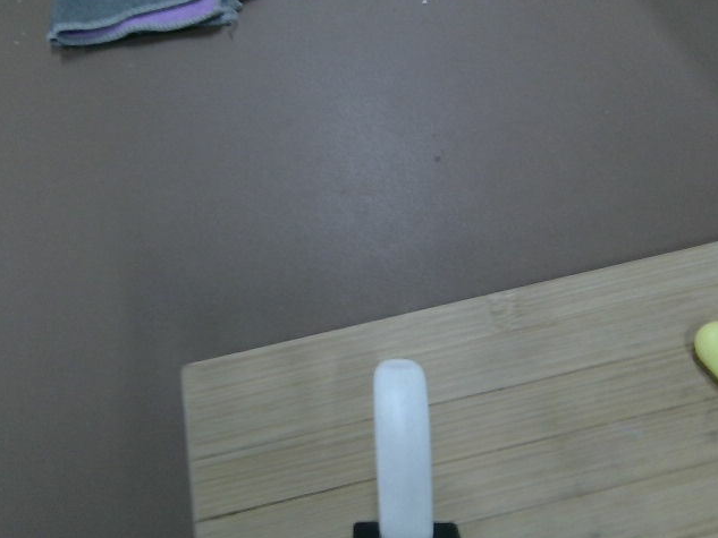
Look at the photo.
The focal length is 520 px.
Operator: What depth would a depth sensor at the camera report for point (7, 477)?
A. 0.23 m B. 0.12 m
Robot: A.
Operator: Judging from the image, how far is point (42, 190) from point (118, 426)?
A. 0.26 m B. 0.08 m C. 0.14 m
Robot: C.
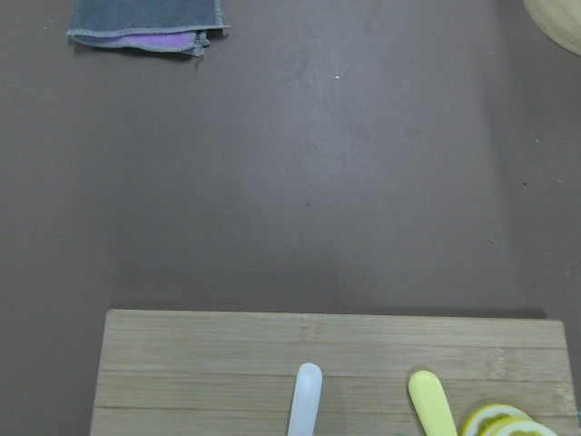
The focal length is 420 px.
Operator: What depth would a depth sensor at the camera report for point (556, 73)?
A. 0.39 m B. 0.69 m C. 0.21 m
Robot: A.
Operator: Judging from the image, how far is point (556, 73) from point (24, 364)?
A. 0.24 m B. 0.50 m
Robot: B.
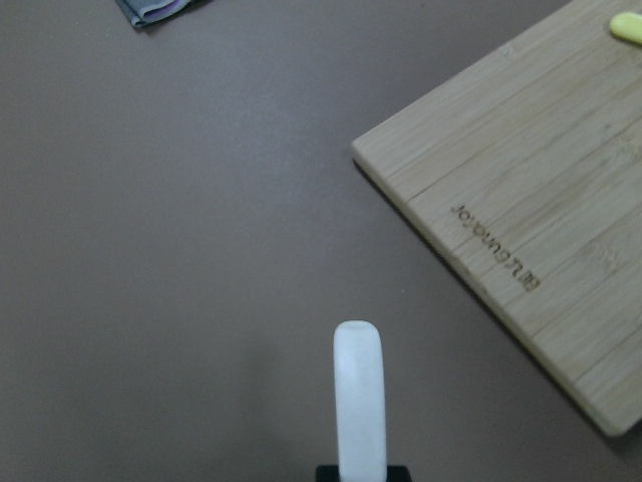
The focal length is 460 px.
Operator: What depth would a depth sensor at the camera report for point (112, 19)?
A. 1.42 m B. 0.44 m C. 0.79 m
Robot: B.
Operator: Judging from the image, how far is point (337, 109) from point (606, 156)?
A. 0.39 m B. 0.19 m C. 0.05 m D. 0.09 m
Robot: B.
